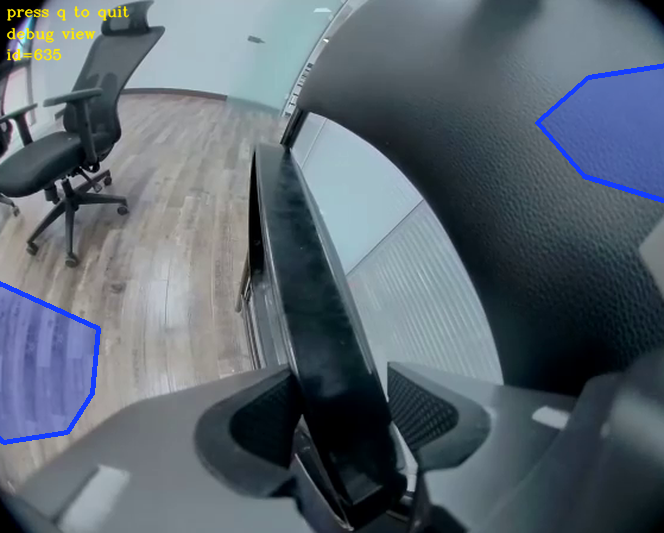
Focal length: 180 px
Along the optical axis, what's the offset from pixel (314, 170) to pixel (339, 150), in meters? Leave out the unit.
-0.294

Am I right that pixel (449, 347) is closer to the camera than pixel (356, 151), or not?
yes

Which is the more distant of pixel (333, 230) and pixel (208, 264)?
pixel (333, 230)

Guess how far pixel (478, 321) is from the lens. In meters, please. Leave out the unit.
0.403

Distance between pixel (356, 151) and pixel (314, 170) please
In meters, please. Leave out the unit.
0.520

